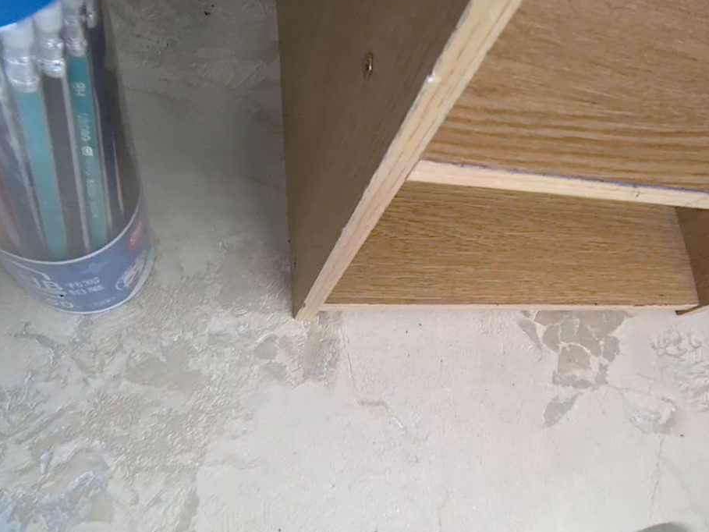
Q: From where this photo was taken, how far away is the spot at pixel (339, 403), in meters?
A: 0.307m from the camera.
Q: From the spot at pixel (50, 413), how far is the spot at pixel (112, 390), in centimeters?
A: I get 2.8cm.
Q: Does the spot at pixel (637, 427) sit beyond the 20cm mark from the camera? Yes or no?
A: Yes
